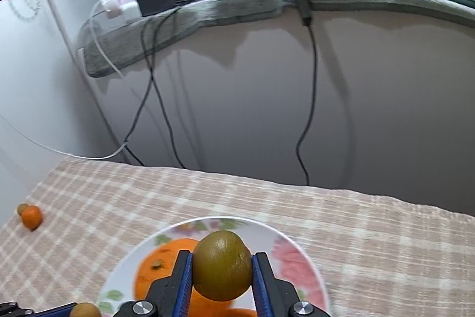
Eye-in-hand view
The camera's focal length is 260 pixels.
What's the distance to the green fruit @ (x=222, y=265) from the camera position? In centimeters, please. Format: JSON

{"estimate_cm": 10.8}

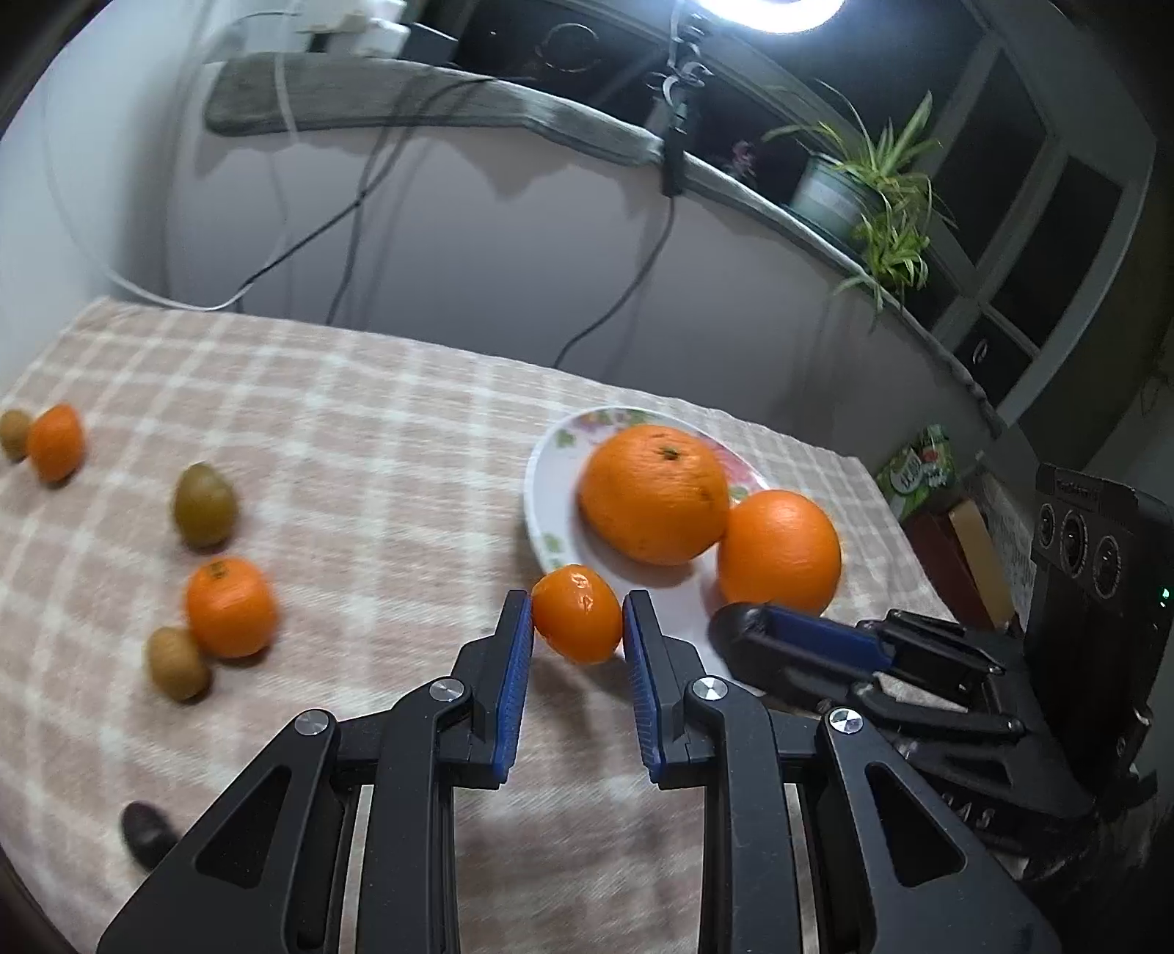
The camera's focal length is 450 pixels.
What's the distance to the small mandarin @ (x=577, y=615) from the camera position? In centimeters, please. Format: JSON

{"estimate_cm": 11.5}

